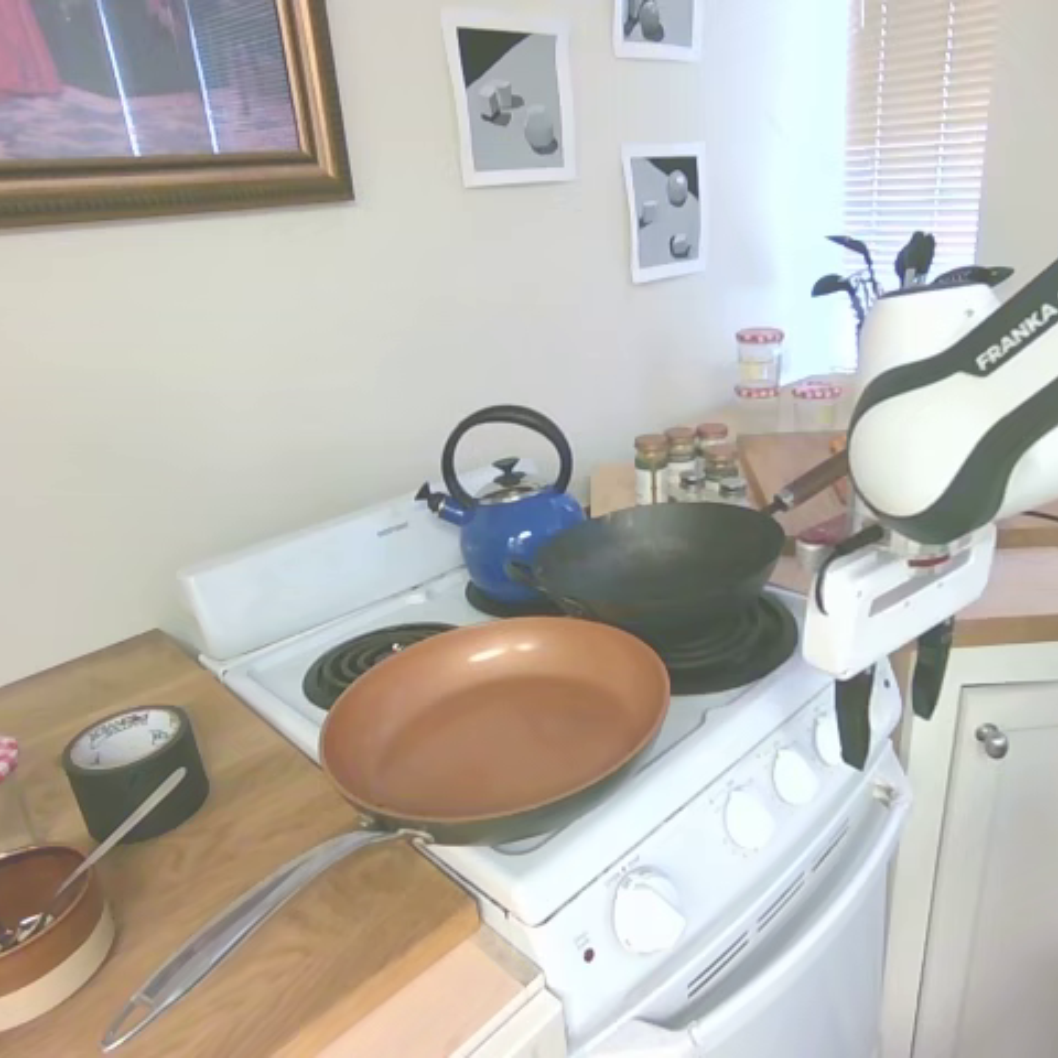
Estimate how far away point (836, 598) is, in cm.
58.2
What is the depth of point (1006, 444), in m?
0.428
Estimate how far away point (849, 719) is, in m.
0.653
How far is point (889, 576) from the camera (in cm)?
60.0
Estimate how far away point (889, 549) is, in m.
0.603
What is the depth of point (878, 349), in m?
0.572
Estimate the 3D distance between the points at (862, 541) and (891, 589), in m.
0.047
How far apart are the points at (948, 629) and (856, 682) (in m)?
0.114
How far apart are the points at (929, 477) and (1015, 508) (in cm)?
6.5
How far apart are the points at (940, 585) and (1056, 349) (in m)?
0.283
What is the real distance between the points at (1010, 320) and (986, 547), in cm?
30.5
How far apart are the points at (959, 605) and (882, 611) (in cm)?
10.9
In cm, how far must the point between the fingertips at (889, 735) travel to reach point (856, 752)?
4.9
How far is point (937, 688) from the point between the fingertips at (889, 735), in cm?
5.6
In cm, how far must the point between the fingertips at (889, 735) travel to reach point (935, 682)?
5.7
